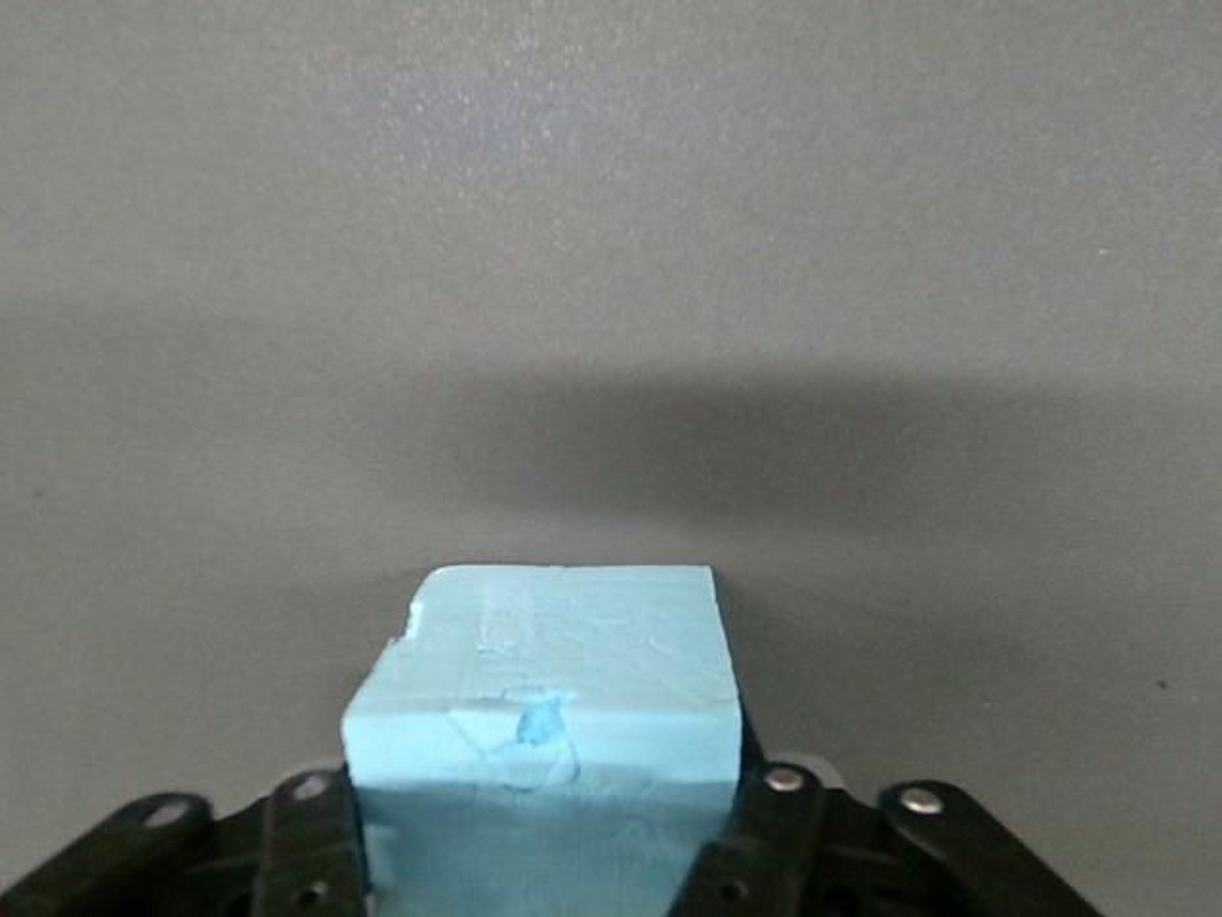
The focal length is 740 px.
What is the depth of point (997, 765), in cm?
16.6
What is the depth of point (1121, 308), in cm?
14.0
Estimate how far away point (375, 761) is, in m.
0.11
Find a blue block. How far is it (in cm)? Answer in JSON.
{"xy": [545, 734], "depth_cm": 11.1}
